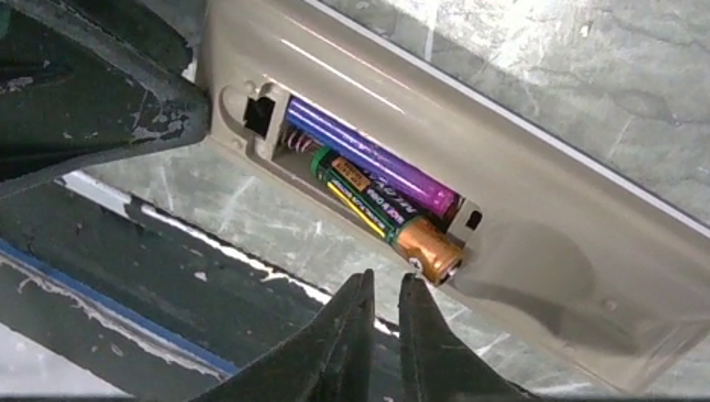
How far is the point at (x=554, y=129) from me, looking through this camera in cm? Number only.

14.4

Need to know the nearer one: the point at (x=308, y=399) or the point at (x=29, y=314).

point at (x=308, y=399)

Please verify whether the lens is less than 40 cm from the point at (x=26, y=258). Yes or no?

Yes

Could you estimate how far the point at (x=182, y=23) is from the camera in cm? Number only.

17.8

Estimate the distance from the camera to the point at (x=79, y=149). Answer in cm. Number only.

14.8

Work out how far the point at (x=143, y=342) is from the camera's viewpoint. Answer in cm. Number only.

27.0

Find the distance between the point at (x=143, y=342) and the point at (x=29, y=314). Answer in cm. Number only.

6.7

